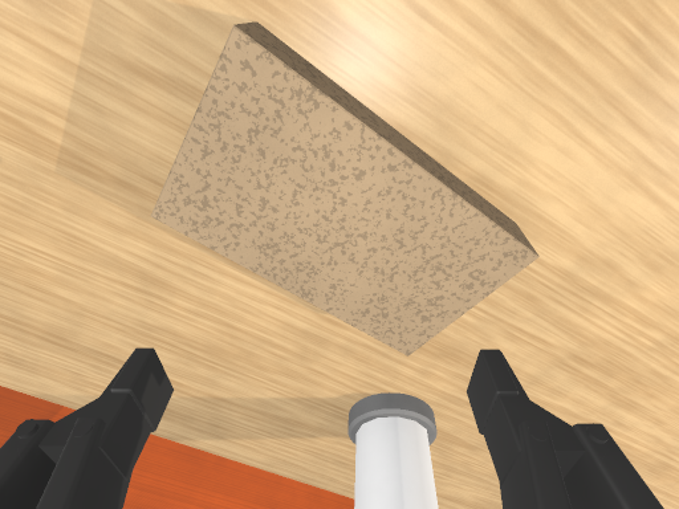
Pixel column 134, row 167 lies at roughly 0.227 m from the camera.
The depth of the box near column 333, row 199 is 0.188 m.
The estimated distance from the box near column 333, row 199 to pixel column 413, row 404 is 0.245 m.
